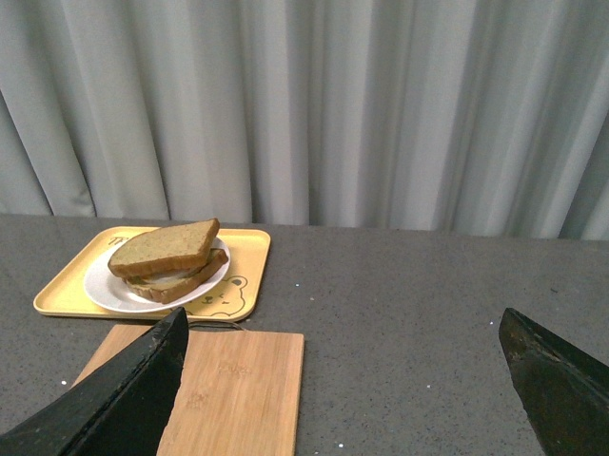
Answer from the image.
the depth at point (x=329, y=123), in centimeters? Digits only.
66.1

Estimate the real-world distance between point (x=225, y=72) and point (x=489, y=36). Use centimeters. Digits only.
41.2

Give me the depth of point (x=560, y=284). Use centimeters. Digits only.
56.7

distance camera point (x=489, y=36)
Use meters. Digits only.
0.575

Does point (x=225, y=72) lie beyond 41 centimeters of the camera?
Yes

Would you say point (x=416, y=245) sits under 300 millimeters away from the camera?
No

